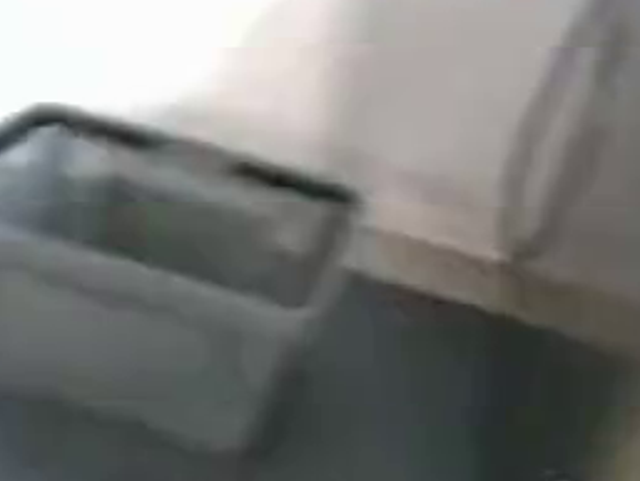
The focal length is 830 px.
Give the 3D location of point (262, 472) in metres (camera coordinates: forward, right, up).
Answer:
(0.942, -0.067, -0.270)

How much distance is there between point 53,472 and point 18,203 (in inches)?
14.38

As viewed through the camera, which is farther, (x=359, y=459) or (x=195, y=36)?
(x=195, y=36)

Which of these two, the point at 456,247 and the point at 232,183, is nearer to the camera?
the point at 232,183

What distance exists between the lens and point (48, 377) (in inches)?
38.18

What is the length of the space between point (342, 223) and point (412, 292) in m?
0.389

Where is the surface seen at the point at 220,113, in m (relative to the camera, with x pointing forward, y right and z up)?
(1.372, -0.161, 0.204)

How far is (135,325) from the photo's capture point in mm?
870

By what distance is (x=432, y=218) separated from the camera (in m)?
1.353

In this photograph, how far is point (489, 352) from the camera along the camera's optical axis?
1234 mm

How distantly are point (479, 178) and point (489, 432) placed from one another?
1.389ft

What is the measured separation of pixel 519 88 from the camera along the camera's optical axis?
122.6 centimetres

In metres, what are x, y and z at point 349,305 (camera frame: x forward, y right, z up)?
(1.293, 0.048, -0.103)

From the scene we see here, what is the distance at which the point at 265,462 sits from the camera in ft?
3.132

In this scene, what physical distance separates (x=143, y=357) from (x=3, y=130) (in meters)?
0.365

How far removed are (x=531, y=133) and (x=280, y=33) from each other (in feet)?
1.347

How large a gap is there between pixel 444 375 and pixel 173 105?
63.1cm

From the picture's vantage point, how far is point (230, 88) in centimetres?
135.1

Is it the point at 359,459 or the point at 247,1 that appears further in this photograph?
the point at 247,1

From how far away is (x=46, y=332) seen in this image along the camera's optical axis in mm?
925

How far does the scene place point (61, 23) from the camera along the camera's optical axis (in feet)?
4.535
